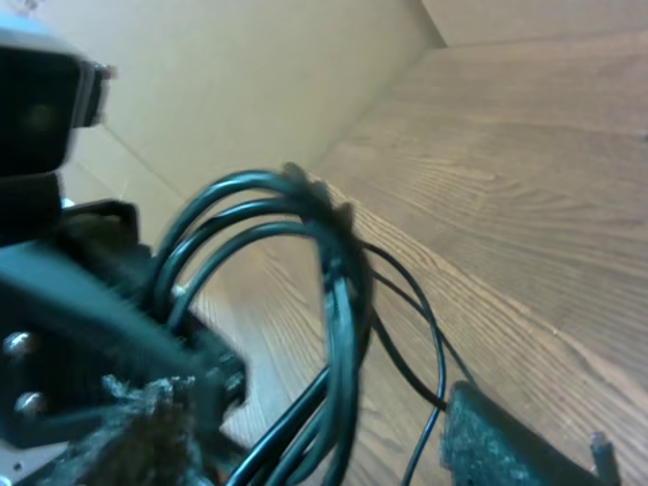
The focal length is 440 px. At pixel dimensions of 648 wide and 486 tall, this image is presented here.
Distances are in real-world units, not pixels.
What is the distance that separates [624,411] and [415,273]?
0.853 ft

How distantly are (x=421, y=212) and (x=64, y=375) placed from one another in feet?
1.678

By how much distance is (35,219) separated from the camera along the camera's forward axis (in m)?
0.154

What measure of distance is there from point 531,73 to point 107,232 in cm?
66.2

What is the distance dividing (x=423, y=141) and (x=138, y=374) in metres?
0.667

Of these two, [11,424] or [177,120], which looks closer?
[11,424]

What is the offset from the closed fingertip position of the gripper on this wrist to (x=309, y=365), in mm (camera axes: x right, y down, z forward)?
(-17, 116, 444)

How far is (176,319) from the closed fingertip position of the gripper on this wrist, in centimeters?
5.9

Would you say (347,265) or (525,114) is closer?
(347,265)

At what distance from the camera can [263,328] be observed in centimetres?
66.4

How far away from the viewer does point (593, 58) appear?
56.3 centimetres

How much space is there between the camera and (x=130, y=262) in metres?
0.146

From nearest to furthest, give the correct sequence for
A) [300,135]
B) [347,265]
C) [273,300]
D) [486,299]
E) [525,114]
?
[347,265] → [486,299] → [525,114] → [273,300] → [300,135]

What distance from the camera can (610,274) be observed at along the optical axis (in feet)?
1.181

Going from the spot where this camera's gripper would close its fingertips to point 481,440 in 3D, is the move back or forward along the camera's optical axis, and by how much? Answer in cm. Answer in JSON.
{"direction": "back", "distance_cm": 1.9}

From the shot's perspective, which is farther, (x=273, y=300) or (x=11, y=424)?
(x=273, y=300)

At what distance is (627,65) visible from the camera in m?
0.512

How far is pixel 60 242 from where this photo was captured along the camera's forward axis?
148 mm

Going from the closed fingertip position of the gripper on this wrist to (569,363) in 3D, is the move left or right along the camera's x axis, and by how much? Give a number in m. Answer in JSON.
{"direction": "right", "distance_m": 0.189}

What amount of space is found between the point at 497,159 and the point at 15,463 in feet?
1.934

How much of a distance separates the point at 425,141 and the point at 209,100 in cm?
43.2

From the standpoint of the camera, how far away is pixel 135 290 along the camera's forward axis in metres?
0.137

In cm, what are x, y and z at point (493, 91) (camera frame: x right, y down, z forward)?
(26.3, -23.5, 67.4)

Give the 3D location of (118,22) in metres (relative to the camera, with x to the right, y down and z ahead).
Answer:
(-0.363, -0.389, 0.763)

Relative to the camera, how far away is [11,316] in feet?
0.405

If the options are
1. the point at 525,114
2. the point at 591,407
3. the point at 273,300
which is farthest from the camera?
the point at 273,300

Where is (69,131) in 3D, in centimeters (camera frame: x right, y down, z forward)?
(-8.3, -3.6, 14.1)
